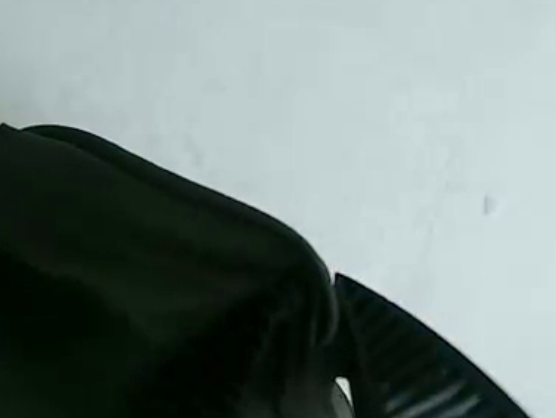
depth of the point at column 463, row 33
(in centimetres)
38.9 centimetres from the camera.

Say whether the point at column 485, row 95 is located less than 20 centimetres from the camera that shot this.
no

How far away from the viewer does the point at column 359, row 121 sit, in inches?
It's about 13.7 inches away.

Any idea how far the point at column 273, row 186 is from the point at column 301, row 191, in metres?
Looks like 0.014 metres.

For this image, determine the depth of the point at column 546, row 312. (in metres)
I'd estimate 0.345 metres.

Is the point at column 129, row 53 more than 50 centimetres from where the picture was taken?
no

